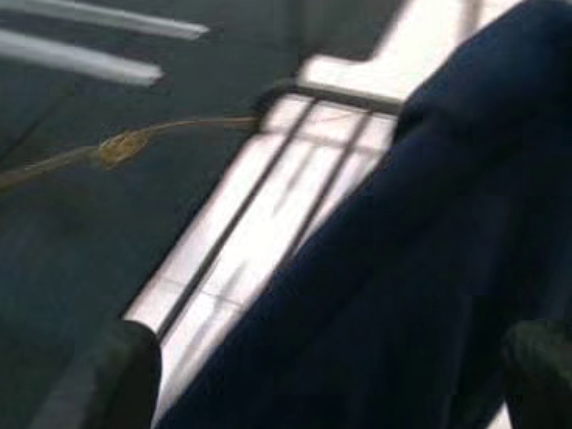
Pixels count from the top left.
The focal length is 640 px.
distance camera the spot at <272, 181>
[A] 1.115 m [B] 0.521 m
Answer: [A] 1.115 m
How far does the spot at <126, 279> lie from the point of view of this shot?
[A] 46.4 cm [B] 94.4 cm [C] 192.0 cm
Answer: [B] 94.4 cm
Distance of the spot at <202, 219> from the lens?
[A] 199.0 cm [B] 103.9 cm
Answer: [B] 103.9 cm
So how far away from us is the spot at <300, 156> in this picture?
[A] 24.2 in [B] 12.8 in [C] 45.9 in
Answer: [C] 45.9 in
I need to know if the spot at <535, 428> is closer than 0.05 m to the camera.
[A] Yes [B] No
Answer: [B] No
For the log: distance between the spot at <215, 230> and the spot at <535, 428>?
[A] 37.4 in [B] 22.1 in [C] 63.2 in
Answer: [A] 37.4 in
